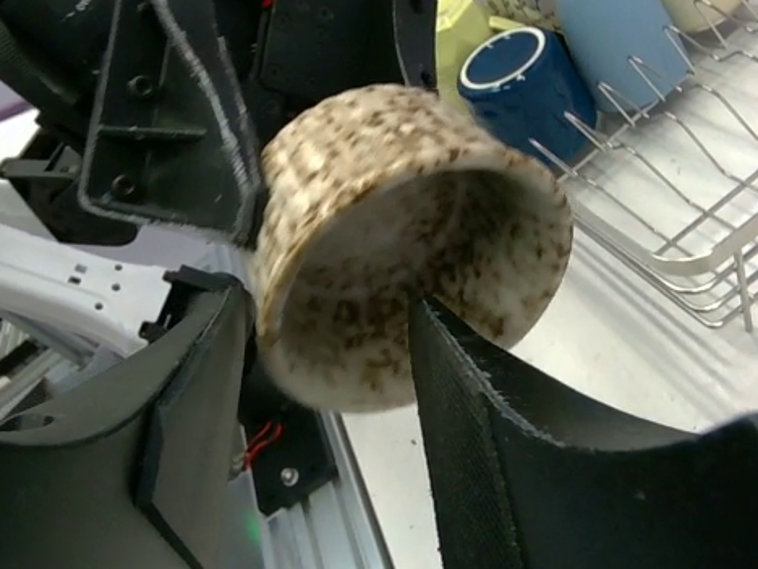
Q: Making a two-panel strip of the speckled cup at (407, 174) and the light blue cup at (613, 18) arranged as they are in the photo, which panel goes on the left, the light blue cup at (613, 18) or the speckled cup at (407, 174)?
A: The speckled cup
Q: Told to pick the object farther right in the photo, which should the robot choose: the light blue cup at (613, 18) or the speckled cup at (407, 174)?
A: The light blue cup
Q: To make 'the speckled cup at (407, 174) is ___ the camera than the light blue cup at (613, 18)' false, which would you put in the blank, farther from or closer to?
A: Farther from
